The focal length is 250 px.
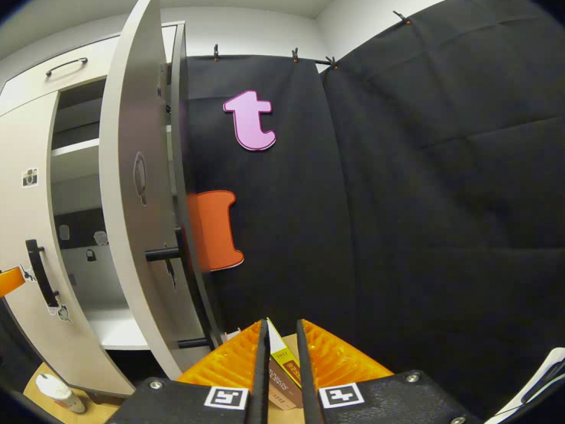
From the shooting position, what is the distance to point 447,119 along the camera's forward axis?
0.54 m

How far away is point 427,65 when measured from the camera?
523 mm

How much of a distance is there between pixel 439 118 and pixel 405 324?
0.79 metres

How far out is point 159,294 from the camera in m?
0.17

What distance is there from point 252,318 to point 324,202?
1.841 ft

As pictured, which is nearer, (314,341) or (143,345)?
(314,341)

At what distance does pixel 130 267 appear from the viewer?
126 mm

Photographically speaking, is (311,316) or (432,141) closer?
(432,141)

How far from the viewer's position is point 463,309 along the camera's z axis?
536 mm

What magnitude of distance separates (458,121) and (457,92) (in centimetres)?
10.0

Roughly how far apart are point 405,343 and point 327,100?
1.17 metres

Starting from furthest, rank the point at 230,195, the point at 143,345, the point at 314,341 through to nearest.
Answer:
1. the point at 230,195
2. the point at 143,345
3. the point at 314,341

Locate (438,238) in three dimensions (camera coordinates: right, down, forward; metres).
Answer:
(0.473, 0.093, 0.626)

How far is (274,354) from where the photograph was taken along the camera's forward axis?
0.41 m

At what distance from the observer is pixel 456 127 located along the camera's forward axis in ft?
1.70

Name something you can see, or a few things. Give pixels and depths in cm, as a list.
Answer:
- small box (285,380): 41.2 cm
- black cloth wall (436,196): 62.1 cm

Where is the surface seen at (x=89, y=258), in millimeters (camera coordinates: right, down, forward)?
(-552, 154, 527)

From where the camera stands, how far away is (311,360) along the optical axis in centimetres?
9.4
